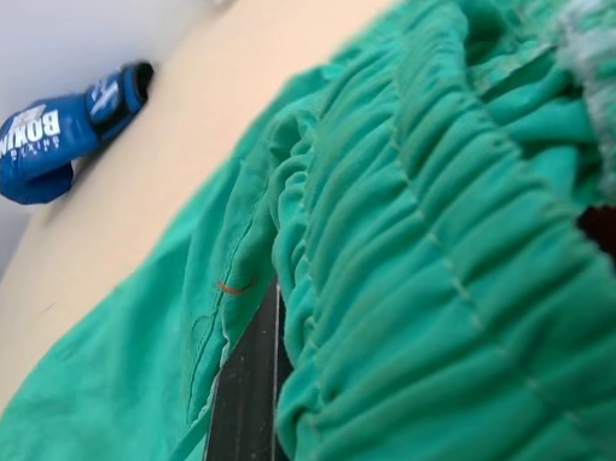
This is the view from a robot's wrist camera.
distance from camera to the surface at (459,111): 7cm
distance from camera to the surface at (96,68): 71cm
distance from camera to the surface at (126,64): 71cm
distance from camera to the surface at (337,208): 7cm
